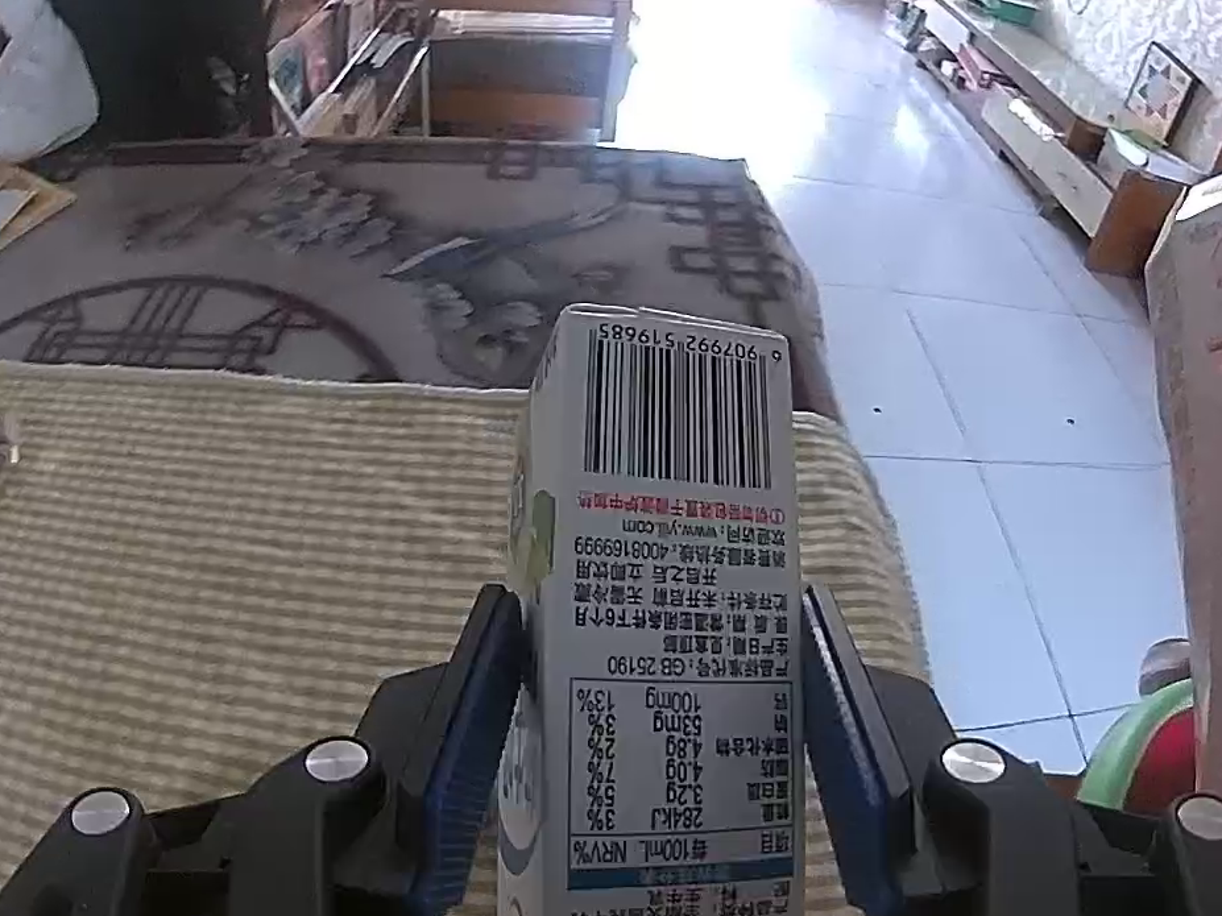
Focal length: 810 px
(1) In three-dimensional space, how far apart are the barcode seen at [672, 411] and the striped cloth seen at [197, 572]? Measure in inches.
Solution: 13.5 inches
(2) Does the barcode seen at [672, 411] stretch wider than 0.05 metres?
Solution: nope
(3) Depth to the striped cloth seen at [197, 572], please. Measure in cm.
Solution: 35.5 centimetres
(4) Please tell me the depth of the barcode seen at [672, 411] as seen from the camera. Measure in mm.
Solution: 116 millimetres
